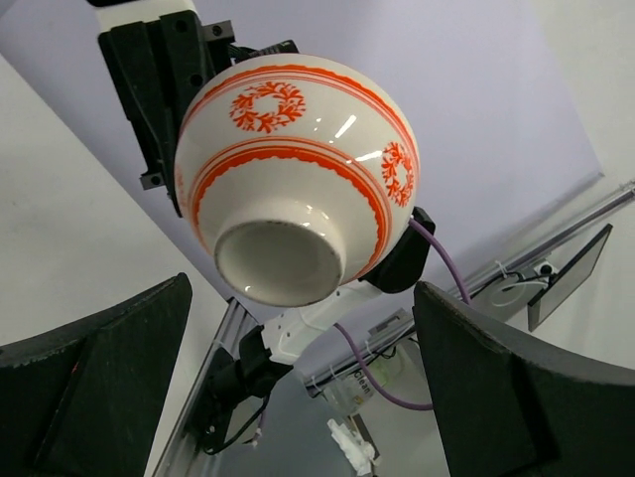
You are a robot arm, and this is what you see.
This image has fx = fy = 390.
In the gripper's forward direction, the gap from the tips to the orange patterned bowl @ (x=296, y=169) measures 23 mm.
